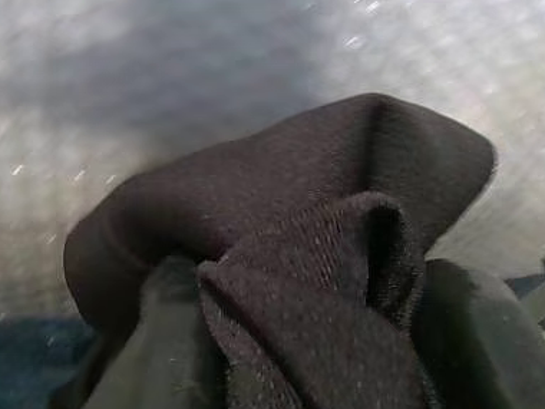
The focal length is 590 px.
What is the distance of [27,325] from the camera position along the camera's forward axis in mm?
213

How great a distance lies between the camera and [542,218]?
23.8 cm

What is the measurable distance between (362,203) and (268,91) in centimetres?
8.1

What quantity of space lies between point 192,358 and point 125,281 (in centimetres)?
5.8

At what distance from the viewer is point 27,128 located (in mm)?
143

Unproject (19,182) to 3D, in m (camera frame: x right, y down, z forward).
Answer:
(-0.068, -0.006, 0.155)

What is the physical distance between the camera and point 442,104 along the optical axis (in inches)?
6.60

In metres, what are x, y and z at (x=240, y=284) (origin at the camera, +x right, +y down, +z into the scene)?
(-0.004, 0.010, 0.069)

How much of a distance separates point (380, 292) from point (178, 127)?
0.296ft

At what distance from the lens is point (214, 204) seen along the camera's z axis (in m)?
0.090

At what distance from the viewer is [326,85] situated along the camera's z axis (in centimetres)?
15.2

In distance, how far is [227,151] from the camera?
0.360ft

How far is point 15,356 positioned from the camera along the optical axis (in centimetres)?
22.7

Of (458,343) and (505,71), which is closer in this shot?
(458,343)

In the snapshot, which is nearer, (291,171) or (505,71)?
(291,171)

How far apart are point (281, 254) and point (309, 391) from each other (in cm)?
1.7

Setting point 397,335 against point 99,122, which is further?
point 99,122

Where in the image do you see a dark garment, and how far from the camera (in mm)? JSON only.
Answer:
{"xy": [291, 307], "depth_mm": 66}
